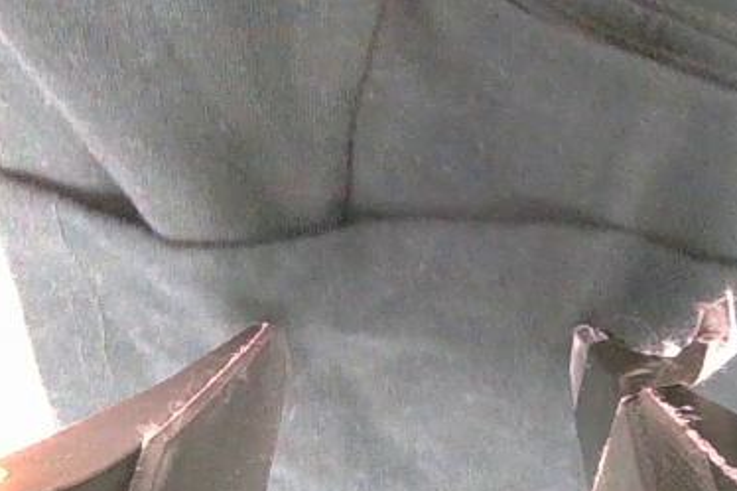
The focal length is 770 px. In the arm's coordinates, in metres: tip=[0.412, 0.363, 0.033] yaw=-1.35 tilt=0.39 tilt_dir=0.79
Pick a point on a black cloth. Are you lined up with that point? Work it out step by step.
Black cloth: at (424, 71)
Going straight down, the gripper lands at: (424, 339)
Offset right in the picture ≈ -0.001 m
Offset up in the picture ≈ 0.051 m
Picture right, in the arm's axes = (cos(yaw), sin(yaw)) = (cos(-1.35), sin(-1.35)) = (0.219, -0.976)
Picture up, in the arm's axes = (-sin(yaw), cos(yaw)) = (0.976, 0.219)
Move = offset right × picture right + offset up × picture up = -0.001 × (0.219, -0.976) + 0.051 × (0.976, 0.219) = (0.050, 0.012) m
Goal = tip + move = (0.412, 0.363) + (0.050, 0.012) = (0.462, 0.375) m
Distance to move = √(0.050² + 0.012²) = 0.051 m
Lined up (within 0.02 m)? 0.051 ≥ 0.02, so no
